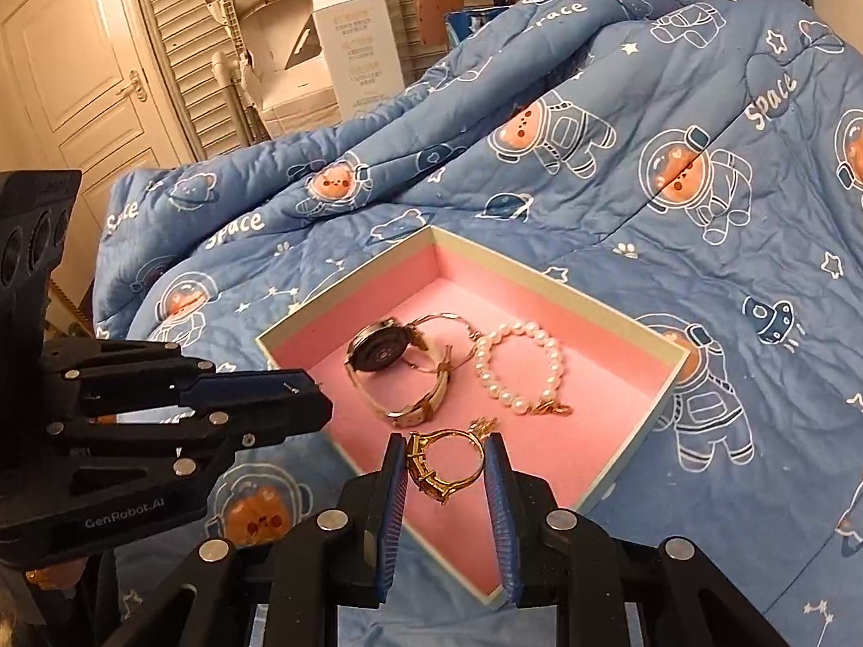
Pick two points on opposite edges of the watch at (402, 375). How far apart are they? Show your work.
Physical size ≈ 6.3 cm
Opposite edges: (349, 345), (443, 398)
Size in the image = √((443 − 349)² + (398 − 345)²) = 108 px
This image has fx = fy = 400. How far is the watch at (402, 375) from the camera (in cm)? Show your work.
Depth = focal length × physical size ÷ size in the image = 400 × 6.3 ÷ 108 = 23.3 cm
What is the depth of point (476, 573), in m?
0.163
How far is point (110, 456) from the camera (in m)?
0.084
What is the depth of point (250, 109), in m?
1.049
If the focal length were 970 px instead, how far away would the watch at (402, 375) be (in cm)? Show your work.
Depth = focal length × physical size ÷ size in the image = 970 × 6.3 ÷ 108 = 56.6 cm
